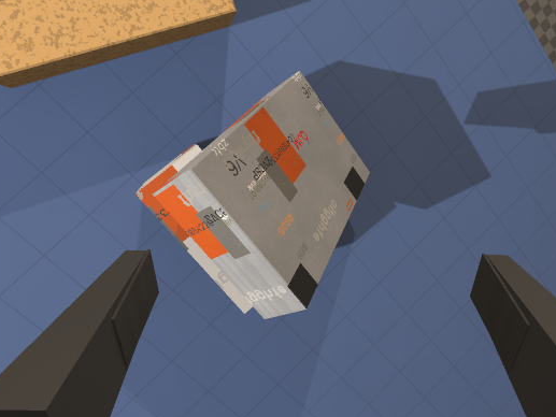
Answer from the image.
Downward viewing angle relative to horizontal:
74 degrees
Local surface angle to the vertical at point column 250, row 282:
44 degrees
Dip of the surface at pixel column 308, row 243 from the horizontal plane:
44 degrees
